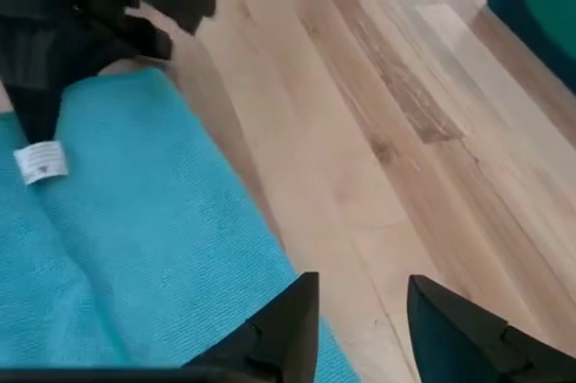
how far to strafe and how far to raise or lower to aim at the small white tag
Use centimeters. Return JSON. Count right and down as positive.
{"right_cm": -17.8, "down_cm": -0.9}

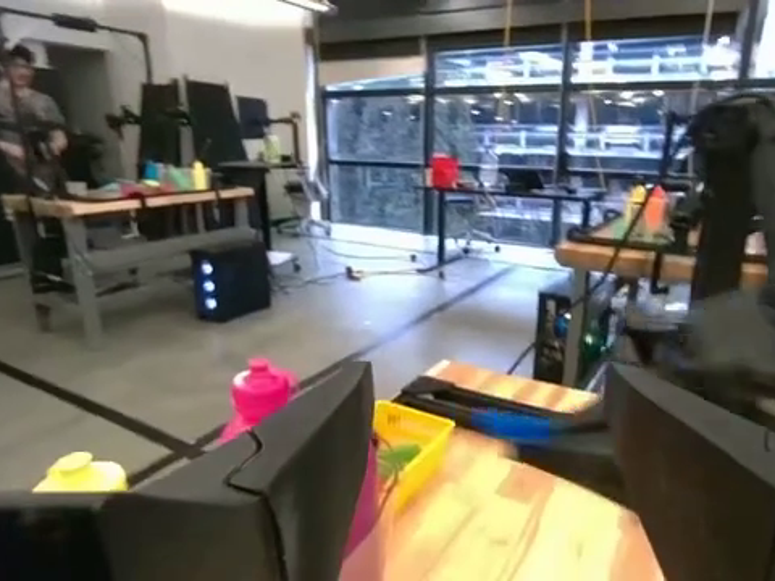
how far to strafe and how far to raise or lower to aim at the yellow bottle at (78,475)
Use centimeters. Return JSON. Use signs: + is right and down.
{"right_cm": -22.6, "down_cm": 14.6}

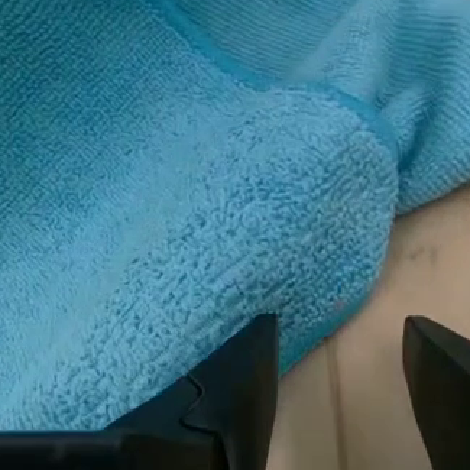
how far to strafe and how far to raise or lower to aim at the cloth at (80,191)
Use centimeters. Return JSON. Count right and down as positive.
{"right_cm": -8.2, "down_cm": -2.3}

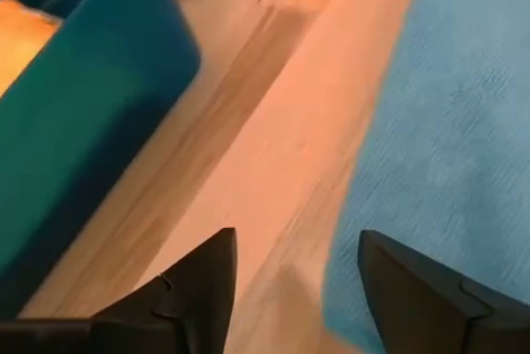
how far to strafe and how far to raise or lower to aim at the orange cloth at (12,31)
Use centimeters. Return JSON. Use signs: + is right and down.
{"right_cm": -16.4, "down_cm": -6.7}

